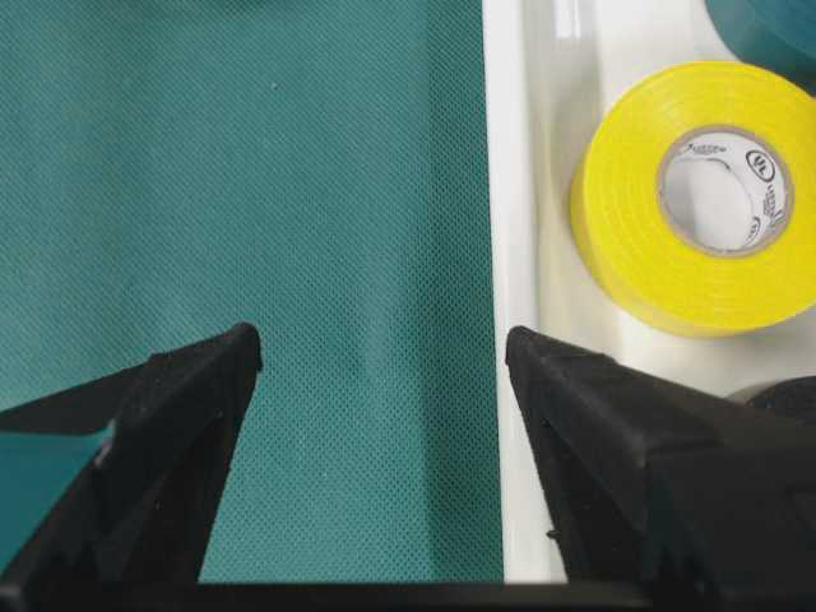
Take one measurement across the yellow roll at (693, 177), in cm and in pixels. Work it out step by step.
Physical size ≈ 7.3 cm
Opposite edges: (693, 64), (693, 335)
Apparent size = 335 - 64 = 271 px
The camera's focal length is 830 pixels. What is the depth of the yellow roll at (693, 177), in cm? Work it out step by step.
Distance from the camera = focal length × physical size / apparent size = 830 × 7.3 / 271 = 22.4 cm
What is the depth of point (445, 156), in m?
0.237
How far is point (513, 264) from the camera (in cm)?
18.5
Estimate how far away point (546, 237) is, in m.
0.231
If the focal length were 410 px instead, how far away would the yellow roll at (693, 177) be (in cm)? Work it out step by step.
Distance from the camera = focal length × physical size / apparent size = 410 × 7.3 / 271 = 11.0 cm
